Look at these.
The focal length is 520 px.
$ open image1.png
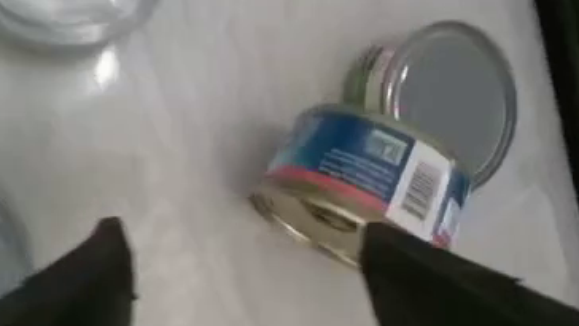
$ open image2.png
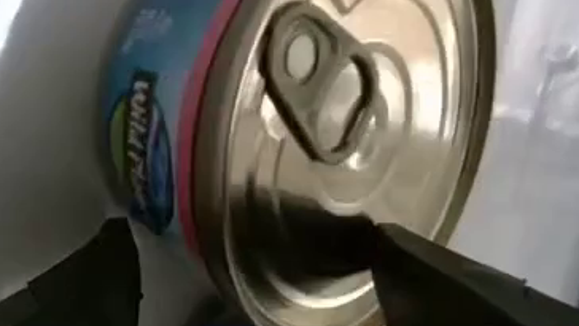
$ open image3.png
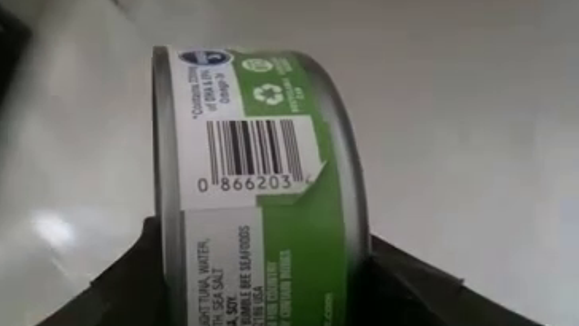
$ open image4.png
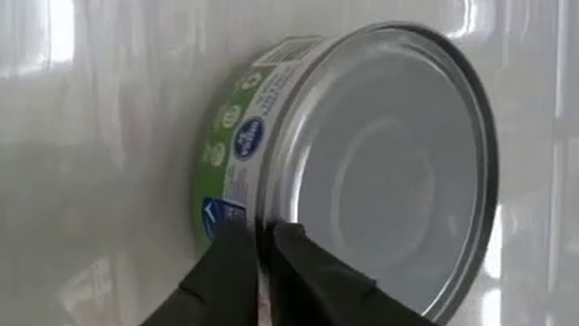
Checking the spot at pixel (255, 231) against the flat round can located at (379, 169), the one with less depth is the spot at pixel (255, 231).
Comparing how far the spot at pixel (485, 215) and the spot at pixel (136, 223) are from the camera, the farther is the spot at pixel (485, 215).
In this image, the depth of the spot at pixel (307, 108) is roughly 4.5 in.
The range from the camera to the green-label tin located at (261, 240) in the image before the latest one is 3.1 in.
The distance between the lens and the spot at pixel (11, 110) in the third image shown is 19.8 in.
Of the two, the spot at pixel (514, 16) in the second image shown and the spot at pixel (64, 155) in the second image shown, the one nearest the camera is the spot at pixel (64, 155) in the second image shown.
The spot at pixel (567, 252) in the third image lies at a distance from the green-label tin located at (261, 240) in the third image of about 9.9 in.
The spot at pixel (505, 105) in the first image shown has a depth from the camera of 10.3 in.
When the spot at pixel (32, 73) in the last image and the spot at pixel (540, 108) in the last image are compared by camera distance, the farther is the spot at pixel (540, 108) in the last image.
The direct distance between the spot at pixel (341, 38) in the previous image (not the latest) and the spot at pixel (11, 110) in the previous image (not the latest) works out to 13.7 in.
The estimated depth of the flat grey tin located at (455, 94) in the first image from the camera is 9.7 in.
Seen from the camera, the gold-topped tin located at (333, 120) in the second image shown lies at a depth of 3.6 in.
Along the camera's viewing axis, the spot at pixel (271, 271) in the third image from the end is 3.5 in out.
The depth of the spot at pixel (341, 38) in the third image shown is 15.4 in.
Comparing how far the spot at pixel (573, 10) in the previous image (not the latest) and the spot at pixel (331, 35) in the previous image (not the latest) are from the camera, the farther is the spot at pixel (331, 35) in the previous image (not the latest).
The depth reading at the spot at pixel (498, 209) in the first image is 12.4 in.
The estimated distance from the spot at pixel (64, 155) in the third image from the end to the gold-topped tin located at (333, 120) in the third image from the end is 2.1 in.
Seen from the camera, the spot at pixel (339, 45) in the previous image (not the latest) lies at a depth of 15.3 in.
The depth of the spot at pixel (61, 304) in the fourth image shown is 4.3 in.
